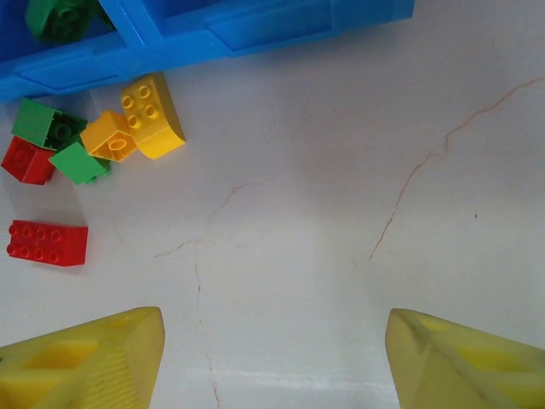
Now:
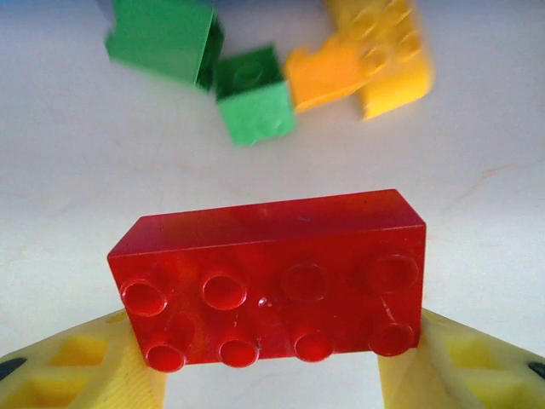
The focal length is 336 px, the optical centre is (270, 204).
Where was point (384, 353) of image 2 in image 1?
on the gripper
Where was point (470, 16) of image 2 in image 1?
[210, 88]
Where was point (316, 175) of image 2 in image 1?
[129, 199]
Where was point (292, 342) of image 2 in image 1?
moved
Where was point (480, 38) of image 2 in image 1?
[218, 100]
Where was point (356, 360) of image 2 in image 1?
hidden
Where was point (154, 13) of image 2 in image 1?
[27, 114]
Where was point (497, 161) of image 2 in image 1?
[239, 181]
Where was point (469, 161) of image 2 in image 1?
[220, 182]
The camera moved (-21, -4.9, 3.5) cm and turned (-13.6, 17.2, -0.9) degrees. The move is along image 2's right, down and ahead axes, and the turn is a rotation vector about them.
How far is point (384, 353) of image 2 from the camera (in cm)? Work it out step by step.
Match in image 1: it moves with the camera, so can't triangulate
Depth ≈ 7.5 cm
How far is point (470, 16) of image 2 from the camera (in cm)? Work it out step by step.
Match in image 1: (210, 88)
Lens distortion: small
With the camera's turn undone = (210, 88) rotated by (13.6, -17.2, 0.9) degrees = (82, -35)
Shift in x = 82 − 470 = -388 px
Pixels from centre = 82 − 270 = -188 px
Depth = (focal length × move right − pixels from centre × move ahead) ÷ shift = (336 × (-21) − (-188) × 3.5) ÷ (-388) = (-7056 − (-658)) ÷ (-388) = -6398 ÷ (-388) = 16.5 cm
